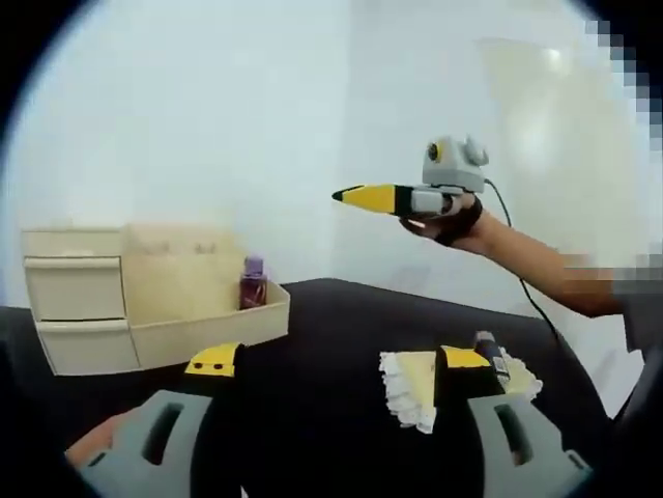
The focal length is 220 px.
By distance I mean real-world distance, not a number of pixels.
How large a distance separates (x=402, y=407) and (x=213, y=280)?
0.31m

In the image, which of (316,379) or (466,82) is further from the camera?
(466,82)

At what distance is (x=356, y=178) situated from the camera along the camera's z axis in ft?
2.20

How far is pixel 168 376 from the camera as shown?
145 millimetres

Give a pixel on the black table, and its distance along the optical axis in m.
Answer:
(332, 343), 0.284 m

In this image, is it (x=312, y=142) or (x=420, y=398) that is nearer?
(x=420, y=398)

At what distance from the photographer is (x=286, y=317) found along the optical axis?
29.3cm

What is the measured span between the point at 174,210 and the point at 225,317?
257 millimetres

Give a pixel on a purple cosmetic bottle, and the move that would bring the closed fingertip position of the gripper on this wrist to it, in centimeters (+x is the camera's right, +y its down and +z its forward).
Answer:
(251,285), offset (-11.1, -0.3, 15.0)

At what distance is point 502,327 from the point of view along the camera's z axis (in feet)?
1.09

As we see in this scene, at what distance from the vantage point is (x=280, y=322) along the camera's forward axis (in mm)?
284

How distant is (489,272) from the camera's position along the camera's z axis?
456 mm

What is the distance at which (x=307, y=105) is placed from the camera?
1.801 feet

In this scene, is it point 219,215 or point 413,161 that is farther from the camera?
point 413,161

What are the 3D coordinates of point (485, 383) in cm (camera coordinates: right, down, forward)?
(6.2, 5.6, 6.3)

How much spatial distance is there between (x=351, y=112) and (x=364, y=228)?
0.42m

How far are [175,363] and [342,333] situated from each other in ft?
0.79

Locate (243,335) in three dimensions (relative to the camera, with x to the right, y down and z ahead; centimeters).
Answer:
(-11.5, 10.6, 23.9)

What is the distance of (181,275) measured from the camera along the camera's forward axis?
0.26 m
